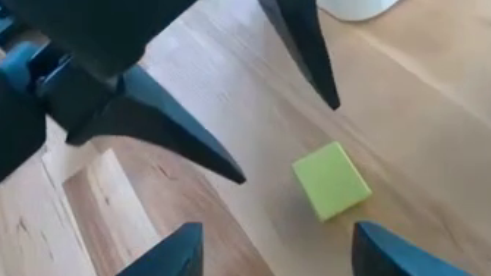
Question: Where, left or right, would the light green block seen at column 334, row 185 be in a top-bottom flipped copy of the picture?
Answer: Right

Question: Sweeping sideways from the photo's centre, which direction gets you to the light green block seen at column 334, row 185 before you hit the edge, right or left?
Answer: Right

